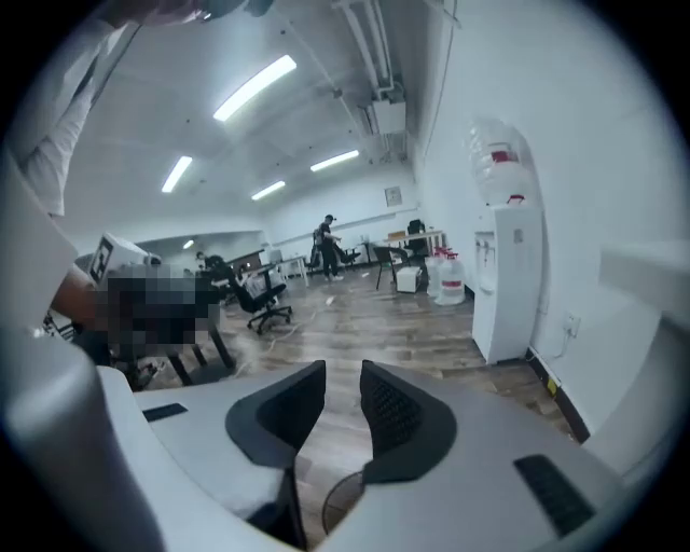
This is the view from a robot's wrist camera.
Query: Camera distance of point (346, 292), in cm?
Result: 276.3 cm
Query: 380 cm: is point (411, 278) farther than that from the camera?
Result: no
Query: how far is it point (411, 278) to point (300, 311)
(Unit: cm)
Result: 163.5 cm
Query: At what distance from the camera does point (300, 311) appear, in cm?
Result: 231.0 cm
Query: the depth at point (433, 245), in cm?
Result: 323.9 cm
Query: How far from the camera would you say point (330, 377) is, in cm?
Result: 96.1 cm
